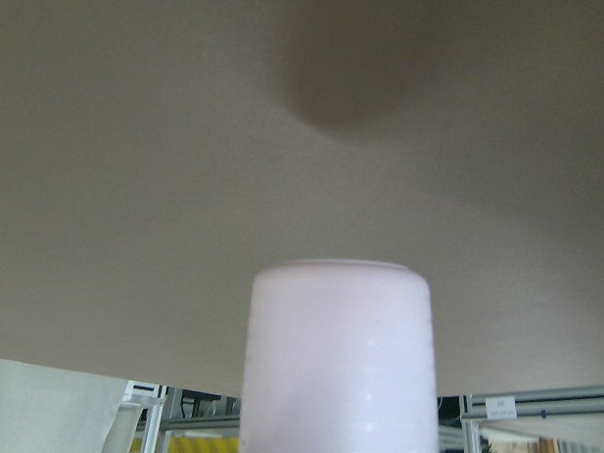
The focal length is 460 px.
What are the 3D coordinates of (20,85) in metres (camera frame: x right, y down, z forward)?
(-0.093, -0.047, 0.150)

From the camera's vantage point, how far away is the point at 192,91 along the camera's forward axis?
148 mm

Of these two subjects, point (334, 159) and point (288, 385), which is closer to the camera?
point (288, 385)

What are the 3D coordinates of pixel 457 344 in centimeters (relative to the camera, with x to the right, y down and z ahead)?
(12.8, 9.7, 37.3)

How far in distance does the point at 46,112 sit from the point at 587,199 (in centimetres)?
21.1

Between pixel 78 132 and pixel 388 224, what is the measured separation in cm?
13.7

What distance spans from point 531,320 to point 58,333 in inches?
16.35

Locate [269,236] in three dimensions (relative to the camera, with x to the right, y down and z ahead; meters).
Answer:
(-0.017, 0.005, 0.235)

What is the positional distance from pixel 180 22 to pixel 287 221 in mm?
113

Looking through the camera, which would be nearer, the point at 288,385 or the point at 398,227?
the point at 288,385

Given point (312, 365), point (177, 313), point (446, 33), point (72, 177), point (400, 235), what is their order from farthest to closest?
point (177, 313), point (400, 235), point (72, 177), point (446, 33), point (312, 365)

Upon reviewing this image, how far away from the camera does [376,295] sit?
10.7 centimetres

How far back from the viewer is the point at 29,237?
0.838ft

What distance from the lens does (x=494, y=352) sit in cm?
38.5

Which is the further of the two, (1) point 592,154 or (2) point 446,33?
(1) point 592,154

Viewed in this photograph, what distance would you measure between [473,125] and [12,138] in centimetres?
17.1

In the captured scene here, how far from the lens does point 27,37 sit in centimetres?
13.2

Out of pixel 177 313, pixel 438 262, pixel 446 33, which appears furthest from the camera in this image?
pixel 177 313

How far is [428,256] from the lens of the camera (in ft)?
0.793

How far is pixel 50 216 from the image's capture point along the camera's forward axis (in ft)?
0.763

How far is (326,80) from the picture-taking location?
0.139 meters

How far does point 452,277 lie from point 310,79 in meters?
0.166

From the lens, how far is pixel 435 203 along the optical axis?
19.6 centimetres
